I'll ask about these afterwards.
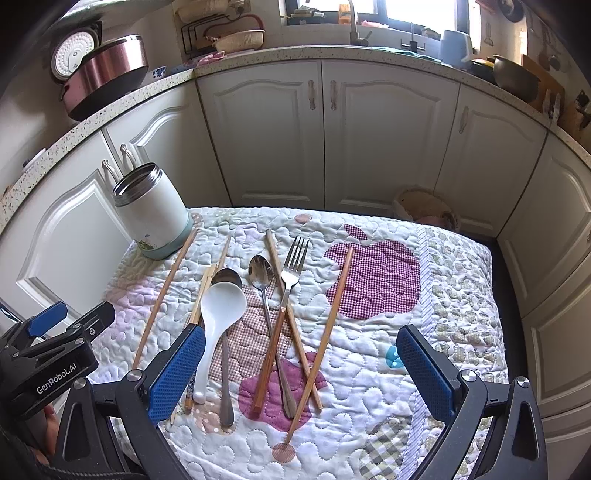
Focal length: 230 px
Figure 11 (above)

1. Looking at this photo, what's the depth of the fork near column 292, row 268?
approximately 28.4 cm
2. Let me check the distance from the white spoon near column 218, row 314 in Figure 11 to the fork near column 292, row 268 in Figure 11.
approximately 10.6 cm
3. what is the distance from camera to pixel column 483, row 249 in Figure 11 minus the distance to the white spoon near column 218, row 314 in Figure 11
approximately 6.5 cm
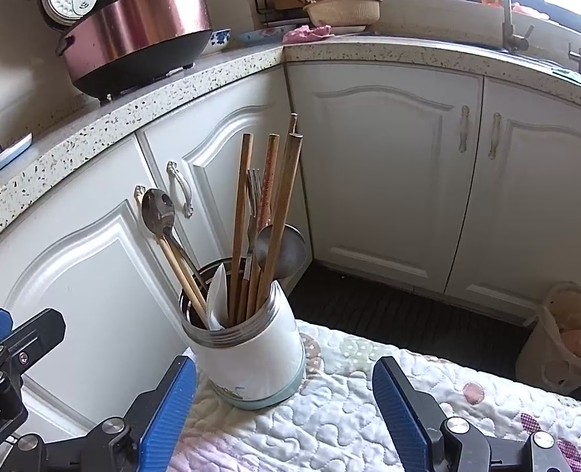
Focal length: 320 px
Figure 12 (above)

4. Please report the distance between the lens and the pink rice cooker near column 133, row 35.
approximately 42.2 cm
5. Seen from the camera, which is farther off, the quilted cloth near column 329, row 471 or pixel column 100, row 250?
pixel column 100, row 250
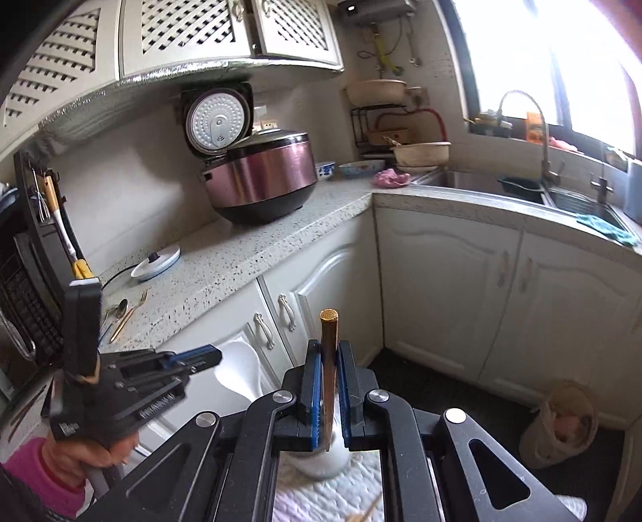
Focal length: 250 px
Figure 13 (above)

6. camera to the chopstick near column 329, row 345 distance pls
approximately 11.6 cm
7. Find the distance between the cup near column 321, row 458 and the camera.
approximately 27.1 cm
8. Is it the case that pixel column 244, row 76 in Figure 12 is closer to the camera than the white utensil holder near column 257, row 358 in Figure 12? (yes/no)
no
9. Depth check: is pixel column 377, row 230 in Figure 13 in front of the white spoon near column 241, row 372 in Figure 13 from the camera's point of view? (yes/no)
no
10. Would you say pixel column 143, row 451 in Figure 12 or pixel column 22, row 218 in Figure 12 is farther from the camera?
pixel column 22, row 218 in Figure 12
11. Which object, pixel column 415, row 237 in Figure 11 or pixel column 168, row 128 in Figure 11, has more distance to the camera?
pixel column 168, row 128 in Figure 11
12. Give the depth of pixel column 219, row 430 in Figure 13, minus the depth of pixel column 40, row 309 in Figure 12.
-24.8 cm
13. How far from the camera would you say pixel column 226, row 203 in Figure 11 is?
approximately 103.5 cm
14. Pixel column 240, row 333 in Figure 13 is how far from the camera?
approximately 49.6 cm
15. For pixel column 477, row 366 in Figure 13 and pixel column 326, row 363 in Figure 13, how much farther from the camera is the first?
approximately 65.8 cm
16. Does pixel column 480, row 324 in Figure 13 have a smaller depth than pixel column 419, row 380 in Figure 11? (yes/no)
no
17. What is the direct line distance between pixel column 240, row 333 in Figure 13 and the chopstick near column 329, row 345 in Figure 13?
approximately 42.6 cm
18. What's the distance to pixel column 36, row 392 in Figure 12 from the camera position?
approximately 29.9 cm
